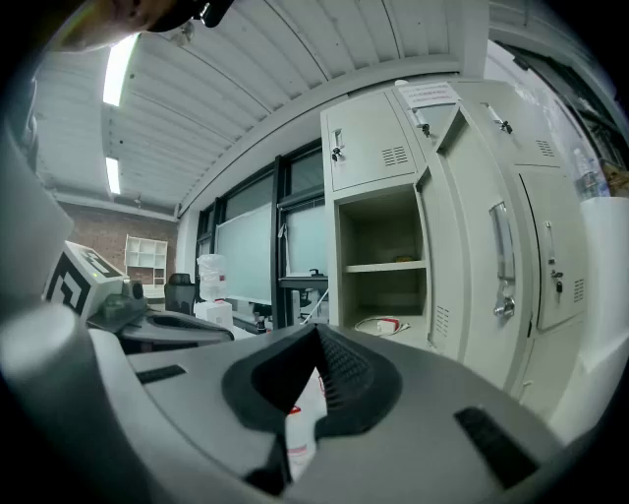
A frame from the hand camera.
point (x=307, y=328) depth (from camera)	0.10 m
range point (x=385, y=287) to point (x=216, y=232)	2.87 m
point (x=385, y=287) vs point (x=352, y=205) depth delta	0.23 m
point (x=304, y=155) distance from lens	1.70 m
point (x=319, y=242) depth (from camera)	1.38 m
point (x=331, y=169) camera range	0.48 m
